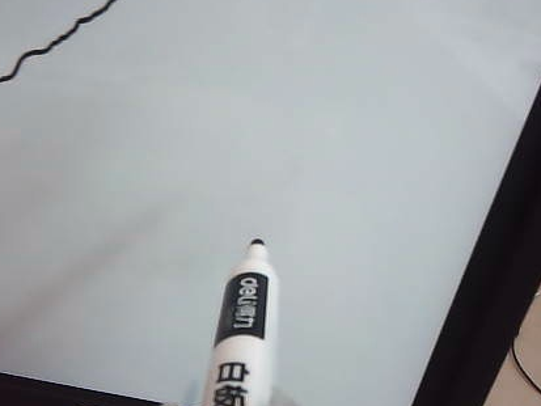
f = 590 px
depth to the surface at (58, 177) (metres) = 0.328
greater camera distance (the surface at (0, 221), the surface at (335, 51)) = surface at (0, 221)
range to the surface at (358, 250) (metres) = 0.331
measured distance the surface at (540, 151) to the surface at (335, 51) (metres) = 0.112
distance from camera to the surface at (100, 49) (metres) = 0.296
